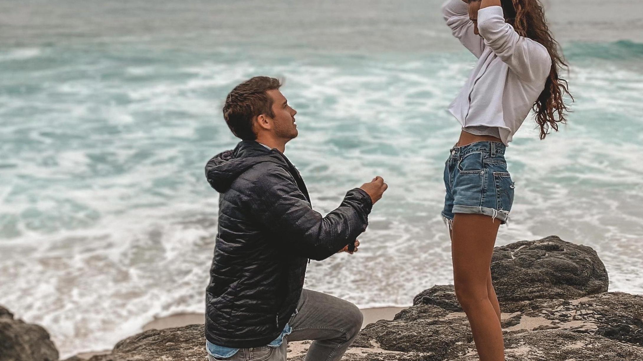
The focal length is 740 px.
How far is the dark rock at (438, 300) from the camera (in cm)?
571.5
